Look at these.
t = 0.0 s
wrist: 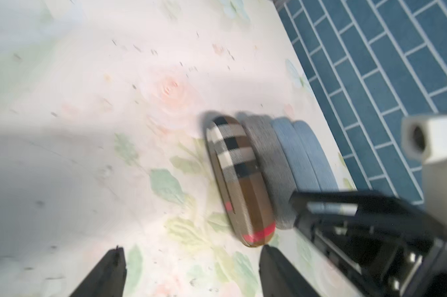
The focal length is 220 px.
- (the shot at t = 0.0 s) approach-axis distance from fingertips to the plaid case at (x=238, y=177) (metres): 0.15
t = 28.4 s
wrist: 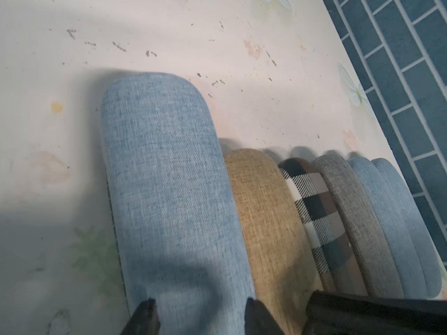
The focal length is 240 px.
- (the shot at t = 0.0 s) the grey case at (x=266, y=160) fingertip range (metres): 0.24
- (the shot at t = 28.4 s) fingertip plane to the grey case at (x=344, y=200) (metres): 0.11
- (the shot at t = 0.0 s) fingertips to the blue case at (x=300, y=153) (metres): 0.32
